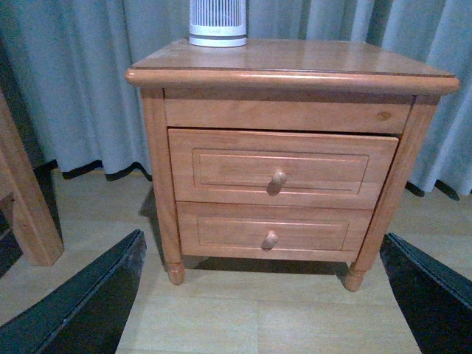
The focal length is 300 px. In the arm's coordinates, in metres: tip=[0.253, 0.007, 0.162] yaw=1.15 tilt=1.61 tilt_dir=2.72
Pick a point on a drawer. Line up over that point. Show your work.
Drawer: at (280, 167)
Spot straight below the gripper: below the picture
Gap right in the picture ≈ 0.067 m
Gap up in the picture ≈ 0.347 m
Picture right, in the arm's axes = (cos(yaw), sin(yaw)) = (cos(1.15), sin(1.15)) = (0.408, 0.913)
Picture up, in the arm's axes = (-sin(yaw), cos(yaw)) = (-0.913, 0.408)
Move = gap right · picture right + gap up · picture up = 0.067 · (0.408, 0.913) + 0.347 · (-0.913, 0.408) = (-0.289, 0.203) m
Goal = tip + move = (0.253, 0.007) + (-0.289, 0.203) = (-0.036, 0.210) m
Distance to move = √((-0.289)² + 0.203²) = 0.353 m
Lined up to begin with (within 0.02 m)? 0.353 ≥ 0.02, so no
